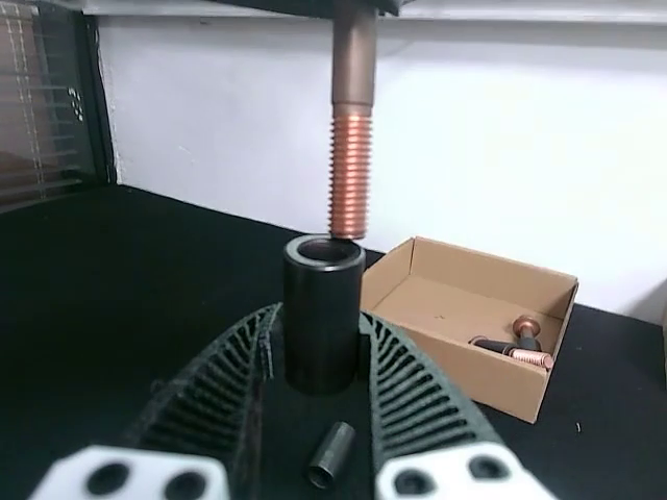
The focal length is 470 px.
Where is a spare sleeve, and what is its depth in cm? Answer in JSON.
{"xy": [330, 455], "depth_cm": 25.7}
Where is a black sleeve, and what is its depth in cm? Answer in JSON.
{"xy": [322, 345], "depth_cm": 11.3}
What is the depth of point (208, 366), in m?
0.100
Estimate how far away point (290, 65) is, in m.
0.503
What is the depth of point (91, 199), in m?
0.660
